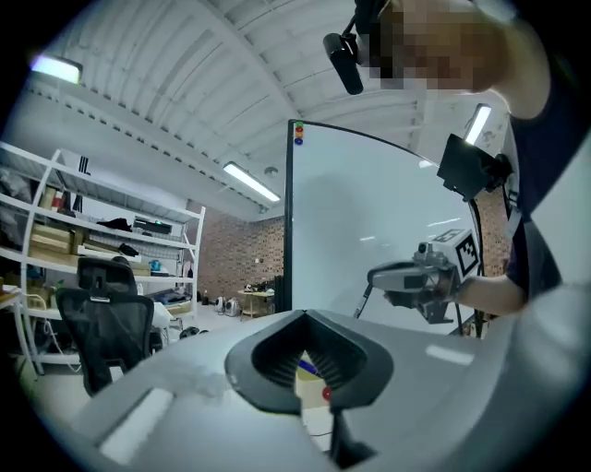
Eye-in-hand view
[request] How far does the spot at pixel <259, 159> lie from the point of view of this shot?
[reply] Depth: 1.93 m.
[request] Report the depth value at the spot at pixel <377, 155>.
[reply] I'd say 0.45 m.
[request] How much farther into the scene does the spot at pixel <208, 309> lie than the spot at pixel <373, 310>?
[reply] I'd say 2.87 m.
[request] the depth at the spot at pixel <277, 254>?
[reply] That's 3.10 m.
